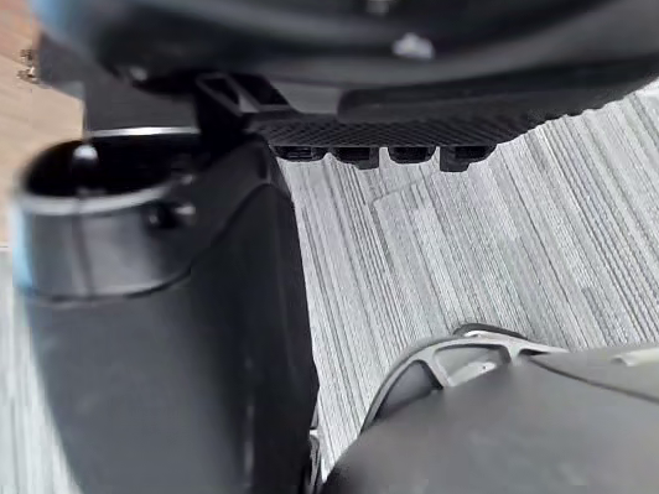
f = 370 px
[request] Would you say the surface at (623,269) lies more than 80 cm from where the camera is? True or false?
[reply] false
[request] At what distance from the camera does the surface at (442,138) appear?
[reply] 7.8 cm
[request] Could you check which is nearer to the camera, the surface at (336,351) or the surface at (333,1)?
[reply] the surface at (333,1)
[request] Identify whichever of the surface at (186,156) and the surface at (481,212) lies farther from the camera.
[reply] the surface at (481,212)
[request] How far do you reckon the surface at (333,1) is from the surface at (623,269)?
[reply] 60.3 cm
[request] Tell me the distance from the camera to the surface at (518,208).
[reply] 56.0 cm
